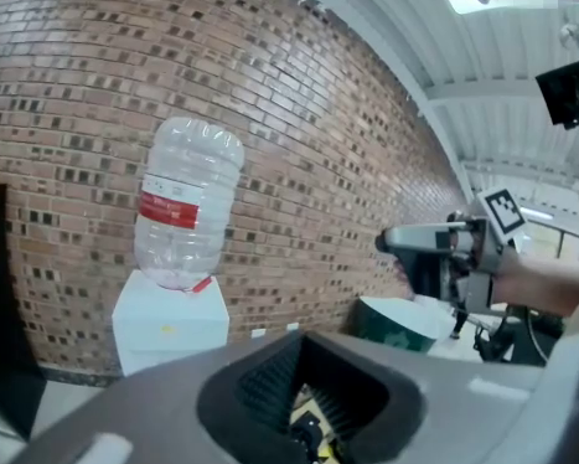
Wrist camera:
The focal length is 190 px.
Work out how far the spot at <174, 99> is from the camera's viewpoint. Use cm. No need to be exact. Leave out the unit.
58
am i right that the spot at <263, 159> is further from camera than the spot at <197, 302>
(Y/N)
Y
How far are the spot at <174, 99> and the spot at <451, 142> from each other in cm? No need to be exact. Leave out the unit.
301
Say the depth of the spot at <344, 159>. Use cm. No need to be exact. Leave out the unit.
106
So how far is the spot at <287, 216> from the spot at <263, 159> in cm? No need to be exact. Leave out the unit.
31
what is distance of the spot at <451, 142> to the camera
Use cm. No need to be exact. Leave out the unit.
190
